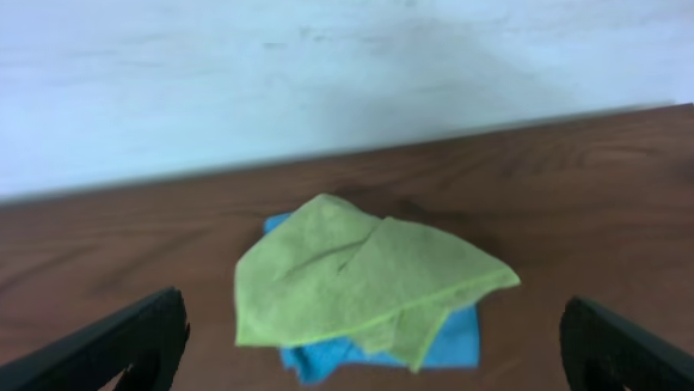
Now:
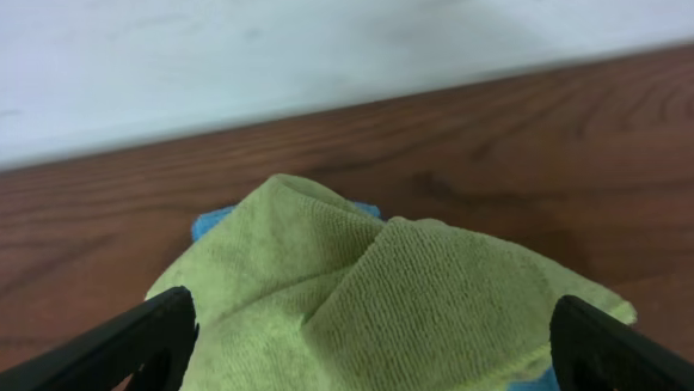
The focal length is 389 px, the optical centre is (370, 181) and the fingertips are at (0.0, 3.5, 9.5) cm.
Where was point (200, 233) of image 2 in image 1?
[270, 228]
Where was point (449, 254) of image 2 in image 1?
[413, 238]
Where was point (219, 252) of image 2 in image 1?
[285, 238]
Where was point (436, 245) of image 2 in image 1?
[407, 234]
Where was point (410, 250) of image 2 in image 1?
[394, 236]
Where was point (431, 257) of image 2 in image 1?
[404, 239]
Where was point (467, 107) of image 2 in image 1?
[437, 155]
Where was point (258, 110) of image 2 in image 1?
[301, 152]
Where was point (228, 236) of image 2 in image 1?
[291, 229]
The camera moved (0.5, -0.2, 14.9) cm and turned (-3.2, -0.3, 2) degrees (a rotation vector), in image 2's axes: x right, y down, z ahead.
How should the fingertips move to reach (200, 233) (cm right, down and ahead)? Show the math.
In image 1: (270, 228)
Lens distortion: small
Corrected for the turn = (270, 228) rotated by (3.2, 0.3, -2) degrees = (274, 209)
Shift in x = 274 - 200 = 74 px
Pixels from centre = 274 - 370 = -96 px
Depth = (focal length * move right - pixels from centre * move ahead) / shift = (389 * 0.5 - (-96) * 14.9) / 74 = (194.5 - (-1430.4)) / 74 = 1624.9 / 74 = 22.0 cm
Right of the camera = (x - centre x) * depth / focal length = (200 - 370) * 22.0 / 389 = -9.6 cm
Down from the camera = (y - centre y) * depth / focal length = (233 - 181) * 22.0 / 389 = 2.9 cm
Offset = (right, down, depth) - fingertips = (-9.6, 2.9, 22.0) - (0.0, 3.5, 9.5) = (-9.6, -0.6, 12.5) cm
Would the fingertips close on that exact spot? no
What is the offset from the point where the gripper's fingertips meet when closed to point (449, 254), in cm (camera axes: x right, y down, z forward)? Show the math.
In image 1: (413, 238)
Lens distortion: small
Corrected for the turn = (413, 238) rotated by (3.2, 0.3, -2) degrees = (416, 214)
Shift in y = 214 - 254 = -40 px
Pixels from centre = 214 - 181 = 33 px
Depth = (focal length * move down - pixels from centre * move ahead) / shift = (389 * (-0.2) - 33 * 14.9) / (-40) = (-77.8 - 491.7) / (-40) = -569.5 / (-40) = 14.2 cm
Right of the camera = (x - centre x) * depth / focal length = (449 - 370) * 14.2 / 389 = 2.9 cm
Down from the camera = (y - centre y) * depth / focal length = (254 - 181) * 14.2 / 389 = 2.7 cm
Offset = (right, down, depth) - fingertips = (2.9, 2.7, 14.2) - (0.0, 3.5, 9.5) = (2.9, -0.8, 4.7) cm
Would the fingertips close on that exact spot? no
